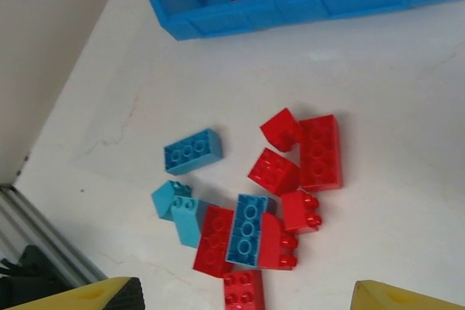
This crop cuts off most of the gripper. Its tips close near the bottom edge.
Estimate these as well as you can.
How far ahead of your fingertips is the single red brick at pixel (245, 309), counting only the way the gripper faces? About 14 cm.
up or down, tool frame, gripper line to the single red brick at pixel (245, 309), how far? 16 cm down.
